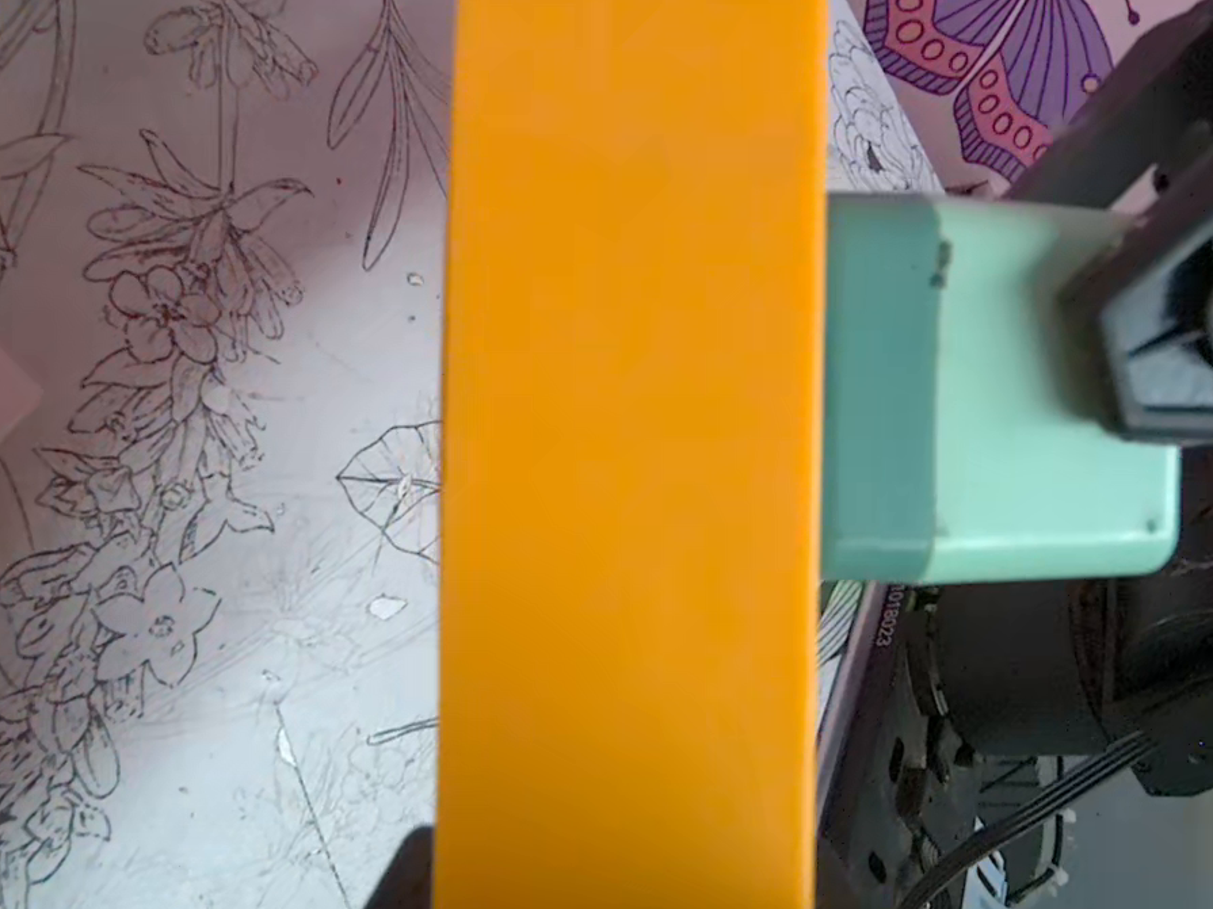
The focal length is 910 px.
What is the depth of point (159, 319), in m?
0.180
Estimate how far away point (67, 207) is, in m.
0.173
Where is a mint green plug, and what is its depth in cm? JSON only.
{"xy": [983, 482], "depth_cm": 9.2}
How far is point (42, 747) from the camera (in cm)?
14.9
